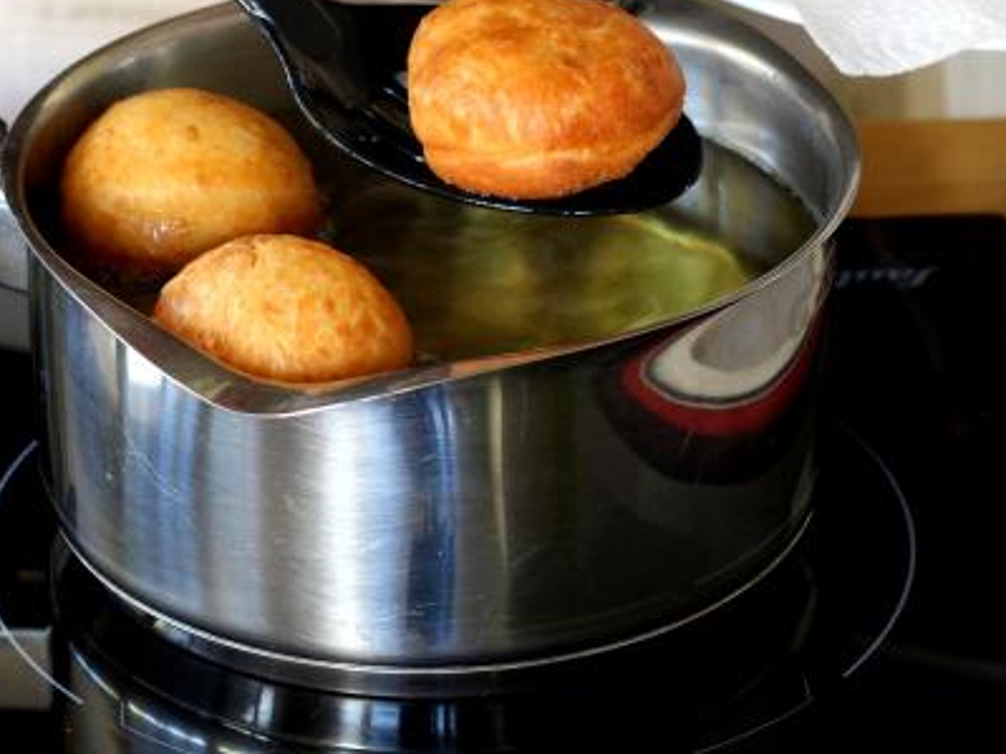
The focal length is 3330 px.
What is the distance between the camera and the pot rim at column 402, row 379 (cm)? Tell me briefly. The pot rim at column 402, row 379 sits about 70.2 cm away.
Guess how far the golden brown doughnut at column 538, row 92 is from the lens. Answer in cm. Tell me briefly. Roughly 78.0 cm.
